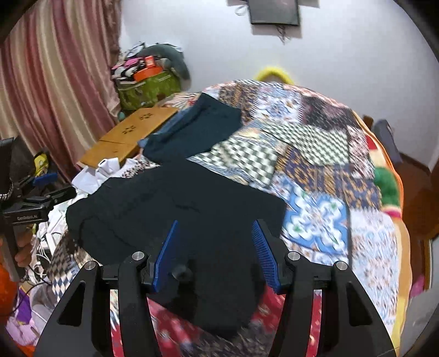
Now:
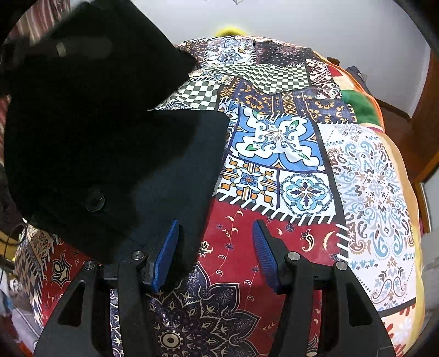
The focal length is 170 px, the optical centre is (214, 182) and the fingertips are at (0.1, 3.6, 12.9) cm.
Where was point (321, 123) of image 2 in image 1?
[352, 208]
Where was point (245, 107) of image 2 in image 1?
[295, 185]
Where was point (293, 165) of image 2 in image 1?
[326, 248]
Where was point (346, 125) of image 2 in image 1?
[371, 213]
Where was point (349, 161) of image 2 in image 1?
[366, 248]
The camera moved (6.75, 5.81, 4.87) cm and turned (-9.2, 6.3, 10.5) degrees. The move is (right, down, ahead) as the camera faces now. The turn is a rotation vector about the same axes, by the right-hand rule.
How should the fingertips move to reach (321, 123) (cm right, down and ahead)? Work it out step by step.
In image 1: (352, 208)
Lens distortion: too large to triangulate
Depth by eye ≈ 22.5 cm
Right of the camera ≈ 17.5 cm
Down from the camera ≈ -9.6 cm
From the fingertips = (right, down, depth) - fingertips = (17.5, -9.6, 22.5) - (0.1, 3.6, 12.9) = (17.4, -13.2, 9.6) cm
Between the fingers? no
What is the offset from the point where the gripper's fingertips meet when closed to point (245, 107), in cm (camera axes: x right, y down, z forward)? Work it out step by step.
In image 1: (295, 185)
Lens distortion: too large to triangulate
Depth by eye ≈ 26.3 cm
Right of the camera ≈ 5.2 cm
Down from the camera ≈ -12.5 cm
From the fingertips = (right, down, depth) - fingertips = (5.2, -12.5, 26.3) - (0.1, 3.6, 12.9) = (5.1, -16.1, 13.4) cm
Between the fingers? no
